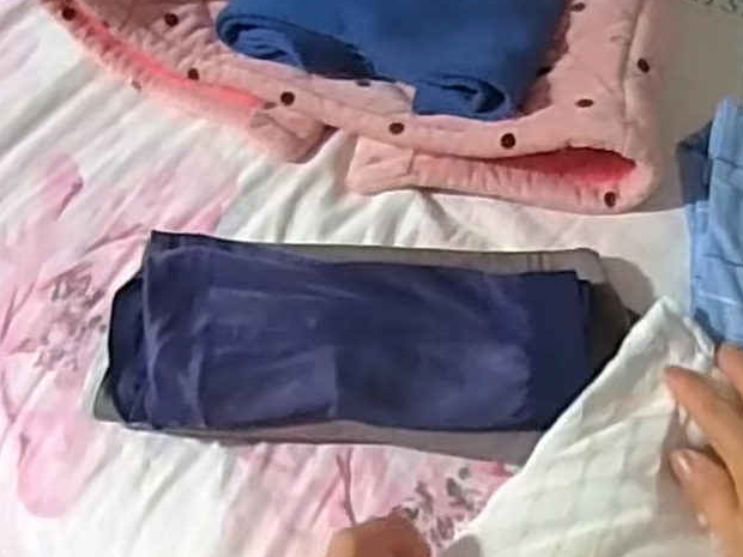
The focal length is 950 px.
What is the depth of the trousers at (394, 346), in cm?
53.0
